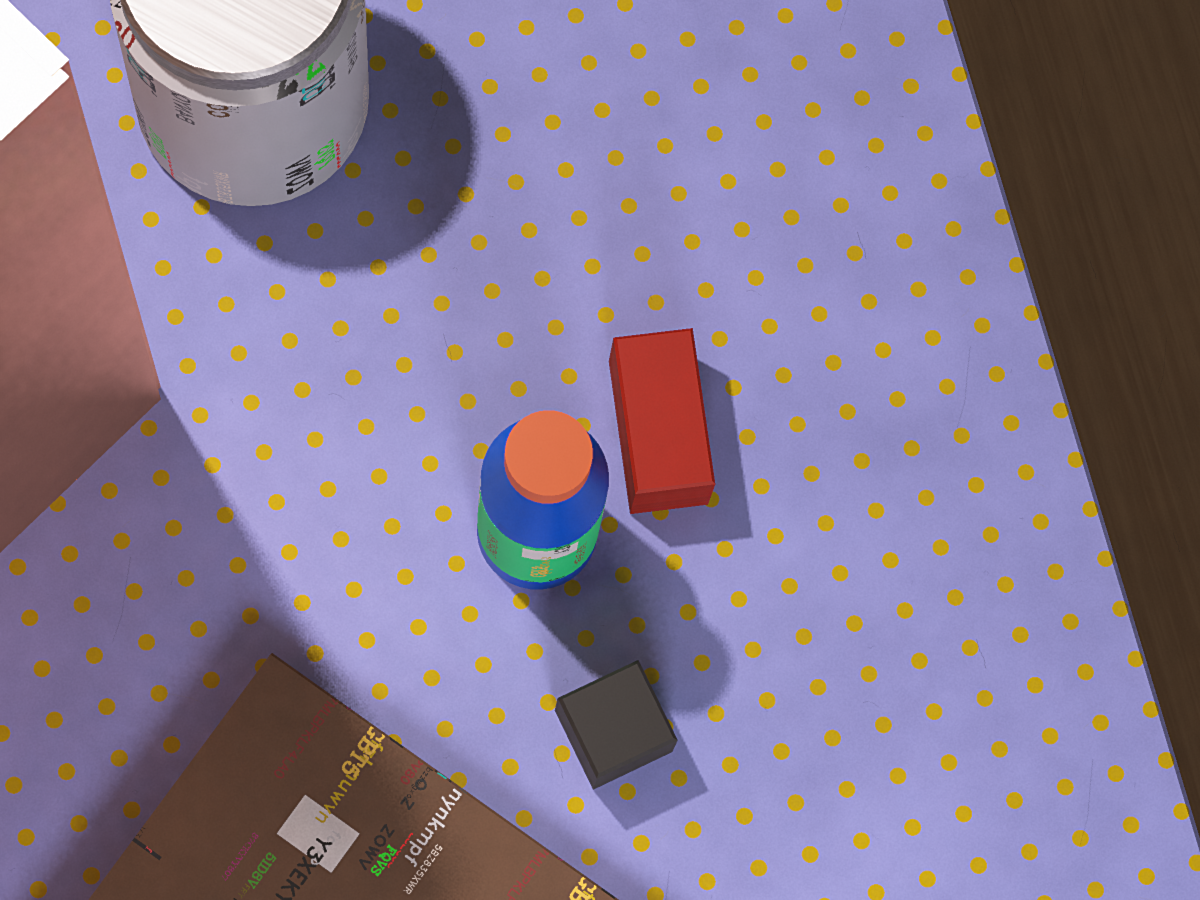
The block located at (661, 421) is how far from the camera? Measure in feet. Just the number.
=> 4.5
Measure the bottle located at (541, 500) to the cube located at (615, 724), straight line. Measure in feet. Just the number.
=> 0.4
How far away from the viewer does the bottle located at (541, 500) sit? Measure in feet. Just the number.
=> 4.2
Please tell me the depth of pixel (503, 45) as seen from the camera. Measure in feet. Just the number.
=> 4.7
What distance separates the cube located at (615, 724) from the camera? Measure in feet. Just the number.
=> 4.5
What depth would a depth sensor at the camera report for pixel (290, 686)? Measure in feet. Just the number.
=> 4.5
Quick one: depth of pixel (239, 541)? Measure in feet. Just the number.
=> 4.6
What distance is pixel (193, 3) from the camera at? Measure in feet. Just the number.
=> 4.2
